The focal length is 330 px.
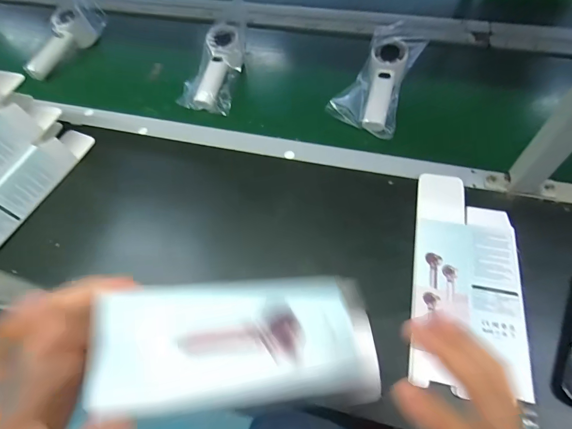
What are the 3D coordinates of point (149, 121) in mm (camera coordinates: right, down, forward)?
(-235, -161, 566)

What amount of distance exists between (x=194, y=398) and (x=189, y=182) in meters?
0.689

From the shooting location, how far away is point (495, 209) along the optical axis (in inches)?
17.02

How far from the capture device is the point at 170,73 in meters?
0.641

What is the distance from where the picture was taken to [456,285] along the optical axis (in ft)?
1.256

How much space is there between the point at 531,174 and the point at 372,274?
23.9cm

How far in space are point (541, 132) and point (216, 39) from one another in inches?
20.44

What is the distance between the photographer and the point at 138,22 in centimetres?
73.8

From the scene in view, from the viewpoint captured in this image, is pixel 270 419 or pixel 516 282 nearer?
pixel 516 282

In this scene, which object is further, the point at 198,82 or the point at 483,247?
the point at 198,82

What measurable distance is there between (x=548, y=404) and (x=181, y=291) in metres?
0.378

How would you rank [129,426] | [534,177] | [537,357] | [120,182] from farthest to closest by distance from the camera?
[120,182] → [534,177] → [537,357] → [129,426]

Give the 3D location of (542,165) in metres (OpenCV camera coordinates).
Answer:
(0.316, -0.060, 0.404)

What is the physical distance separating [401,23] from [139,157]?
60.2cm

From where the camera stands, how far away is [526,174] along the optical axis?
423 mm

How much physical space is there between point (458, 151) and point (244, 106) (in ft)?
2.294

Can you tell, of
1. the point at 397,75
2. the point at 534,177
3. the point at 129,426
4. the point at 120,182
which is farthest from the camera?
the point at 120,182

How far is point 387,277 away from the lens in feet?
1.359

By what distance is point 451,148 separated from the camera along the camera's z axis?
1.034 meters

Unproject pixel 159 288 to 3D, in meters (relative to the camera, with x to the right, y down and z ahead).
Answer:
(-0.074, 0.043, 0.191)

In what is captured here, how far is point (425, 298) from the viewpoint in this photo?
0.378 metres

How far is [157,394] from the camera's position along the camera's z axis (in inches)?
6.69

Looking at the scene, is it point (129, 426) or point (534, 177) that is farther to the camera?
point (534, 177)
